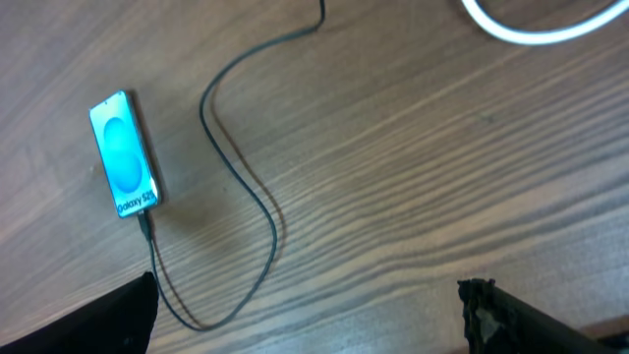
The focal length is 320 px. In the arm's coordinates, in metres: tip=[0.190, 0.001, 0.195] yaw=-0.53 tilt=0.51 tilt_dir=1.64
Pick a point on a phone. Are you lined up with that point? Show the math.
Phone: pixel (130, 173)
Where the gripper would land: (380, 211)
Gap right in the picture: about -0.293 m
Gap up in the picture: about 0.032 m
Picture right, in the arm's axes = (cos(yaw), sin(yaw)) = (cos(-0.53), sin(-0.53)) = (0.863, -0.506)
Picture up, in the arm's axes = (-sin(yaw), cos(yaw)) = (0.506, 0.863)
Move = gap right * picture right + gap up * picture up = -0.293 * (0.863, -0.506) + 0.032 * (0.506, 0.863) = (-0.237, 0.176) m
Target = tip + move = (0.190, 0.001) + (-0.237, 0.176) = (-0.047, 0.177) m
Distance to move = sqrt((-0.237)^2 + 0.176^2) = 0.295 m
Lined up (within 0.02 m)? 0.295 >= 0.02, so no
